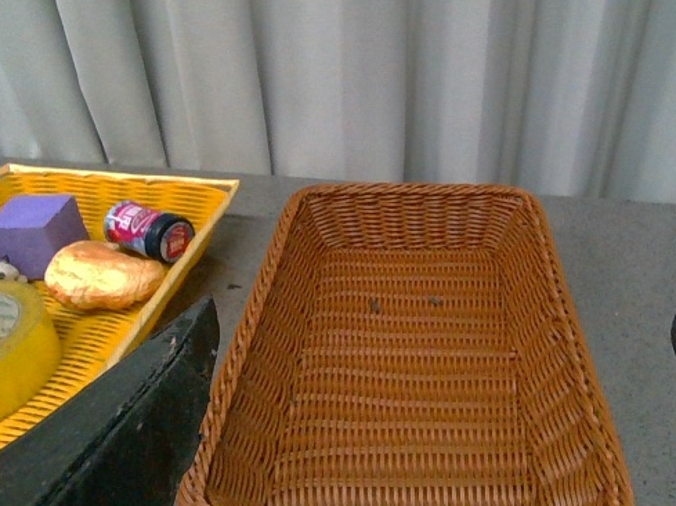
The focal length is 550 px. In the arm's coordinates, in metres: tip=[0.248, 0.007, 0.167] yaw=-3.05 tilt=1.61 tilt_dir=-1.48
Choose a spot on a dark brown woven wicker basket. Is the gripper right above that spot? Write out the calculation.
Dark brown woven wicker basket: pixel (402, 390)
Where the gripper would land: below the image
Error right in the image ≈ -0.006 m
Error up in the image ≈ 0.204 m
Image right, in the arm's axes = (cos(yaw), sin(yaw)) = (cos(-3.05), sin(-3.05)) = (-0.996, -0.091)
Image up, in the arm's axes = (-sin(yaw), cos(yaw)) = (0.091, -0.996)
Move = error right * image right + error up * image up = -0.006 * (-0.996, -0.091) + 0.204 * (0.091, -0.996) = (0.025, -0.203) m
New position = tip + move = (0.248, 0.007) + (0.025, -0.203) = (0.273, -0.196) m
Length of the move = sqrt(0.025^2 + (-0.203)^2) = 0.205 m
Lined up (within 0.02 m)? 0.205 >= 0.02, so no
